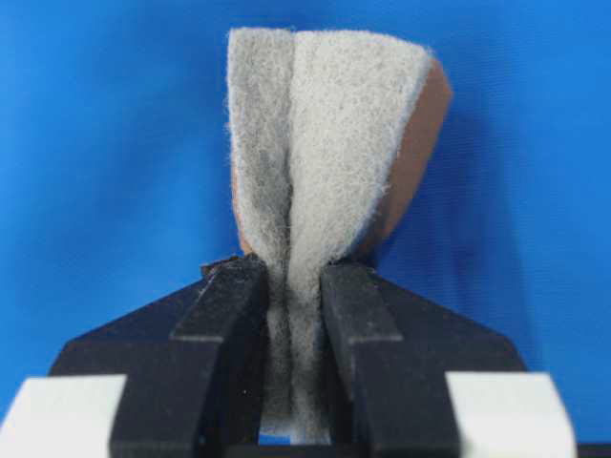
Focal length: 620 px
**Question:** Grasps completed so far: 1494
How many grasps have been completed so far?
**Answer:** 1494 grasps

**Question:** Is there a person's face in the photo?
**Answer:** No, there is no face in the photo.

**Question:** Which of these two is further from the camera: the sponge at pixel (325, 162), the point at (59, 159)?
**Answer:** The point at (59, 159).

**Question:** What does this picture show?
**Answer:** Two black gripper fingers are pinching a soft, fuzzy grey item with a brown side in front of a blue background.

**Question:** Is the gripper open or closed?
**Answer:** Closed on an item

